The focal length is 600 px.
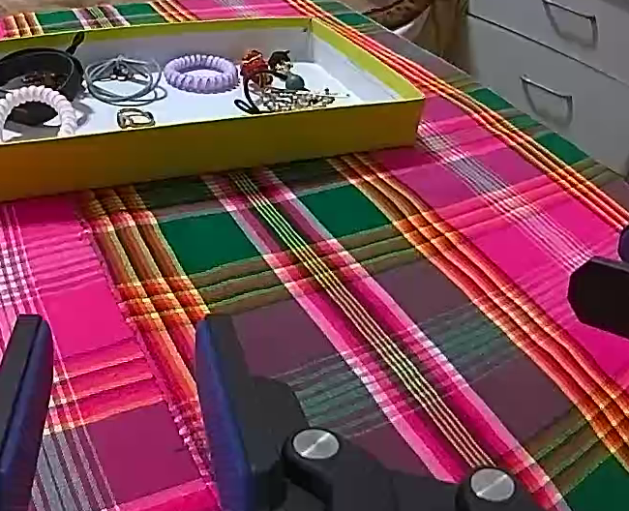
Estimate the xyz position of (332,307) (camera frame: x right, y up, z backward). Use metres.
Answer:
(0.008, -0.022, -0.255)

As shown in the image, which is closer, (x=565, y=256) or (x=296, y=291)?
(x=296, y=291)

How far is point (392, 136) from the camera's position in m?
0.364

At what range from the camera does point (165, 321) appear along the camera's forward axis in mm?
229

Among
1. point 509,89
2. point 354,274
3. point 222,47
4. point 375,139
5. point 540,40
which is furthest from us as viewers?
point 509,89

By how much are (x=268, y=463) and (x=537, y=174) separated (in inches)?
13.65

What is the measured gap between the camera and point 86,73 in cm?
37.2

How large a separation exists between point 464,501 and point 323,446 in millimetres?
23

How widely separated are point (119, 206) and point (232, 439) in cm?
21.5

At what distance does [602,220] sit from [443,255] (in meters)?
0.136

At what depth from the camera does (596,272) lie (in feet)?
0.511

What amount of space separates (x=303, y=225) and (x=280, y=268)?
3.7 cm

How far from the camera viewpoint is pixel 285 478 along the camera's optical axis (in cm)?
8.3

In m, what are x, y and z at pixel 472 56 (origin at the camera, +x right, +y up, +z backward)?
(0.310, 0.348, -1.039)

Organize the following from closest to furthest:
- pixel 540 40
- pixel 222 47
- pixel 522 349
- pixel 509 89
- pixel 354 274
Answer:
pixel 522 349 → pixel 354 274 → pixel 222 47 → pixel 540 40 → pixel 509 89

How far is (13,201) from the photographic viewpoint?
0.264 metres

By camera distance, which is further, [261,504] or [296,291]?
[296,291]

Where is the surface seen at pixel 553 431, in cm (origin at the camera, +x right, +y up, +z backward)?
(10.0, -7.1, -22.1)

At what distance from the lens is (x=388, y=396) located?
0.223 metres

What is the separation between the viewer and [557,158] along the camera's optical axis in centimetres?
40.8

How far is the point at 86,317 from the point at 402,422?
0.128 metres

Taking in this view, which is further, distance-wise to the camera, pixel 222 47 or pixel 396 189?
pixel 222 47

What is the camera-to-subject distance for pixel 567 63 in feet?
3.044
